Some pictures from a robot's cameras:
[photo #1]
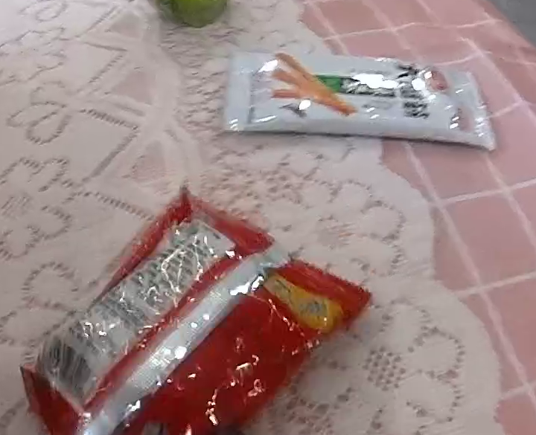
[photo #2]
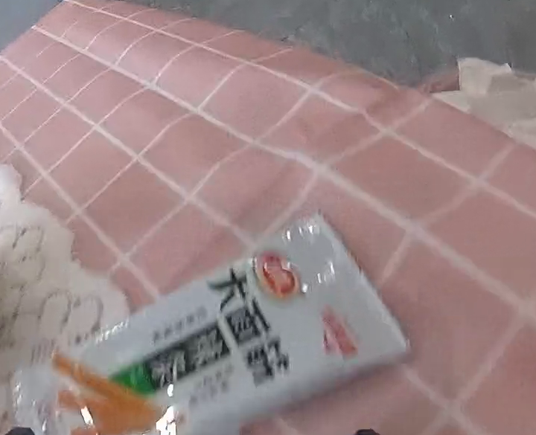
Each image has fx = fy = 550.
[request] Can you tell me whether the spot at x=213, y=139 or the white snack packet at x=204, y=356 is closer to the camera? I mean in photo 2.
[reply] the white snack packet at x=204, y=356
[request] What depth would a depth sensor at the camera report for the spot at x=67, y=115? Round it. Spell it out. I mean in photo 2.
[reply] thirty-one centimetres
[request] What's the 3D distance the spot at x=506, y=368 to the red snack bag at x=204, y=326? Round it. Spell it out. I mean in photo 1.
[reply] twelve centimetres
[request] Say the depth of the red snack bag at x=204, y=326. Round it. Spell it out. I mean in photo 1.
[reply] eighteen centimetres
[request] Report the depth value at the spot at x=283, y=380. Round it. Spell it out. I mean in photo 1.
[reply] seventeen centimetres
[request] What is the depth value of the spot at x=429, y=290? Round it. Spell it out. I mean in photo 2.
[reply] seventeen centimetres
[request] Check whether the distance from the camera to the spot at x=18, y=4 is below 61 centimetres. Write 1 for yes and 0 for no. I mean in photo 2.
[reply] 0
